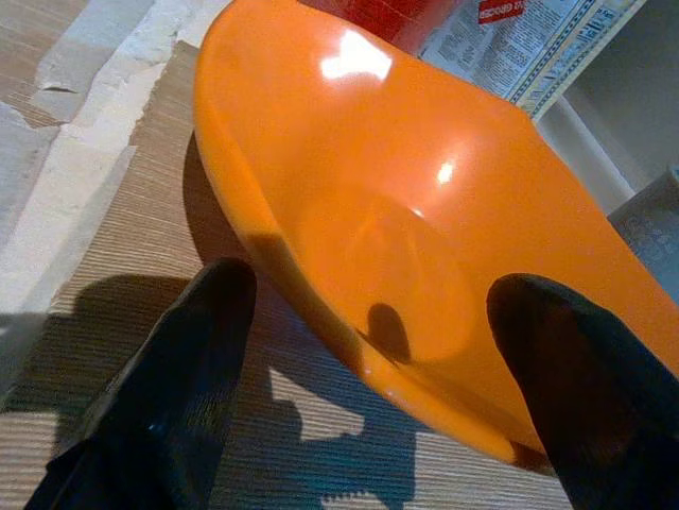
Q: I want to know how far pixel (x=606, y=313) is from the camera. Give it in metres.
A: 0.078 m
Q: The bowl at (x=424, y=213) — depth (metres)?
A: 0.208 m
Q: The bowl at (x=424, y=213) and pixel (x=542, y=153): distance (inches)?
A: 2.5 in
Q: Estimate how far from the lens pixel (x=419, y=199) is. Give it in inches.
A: 8.2 in
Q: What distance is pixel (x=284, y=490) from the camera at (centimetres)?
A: 11.1 cm
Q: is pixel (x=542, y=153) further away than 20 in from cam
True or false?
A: False
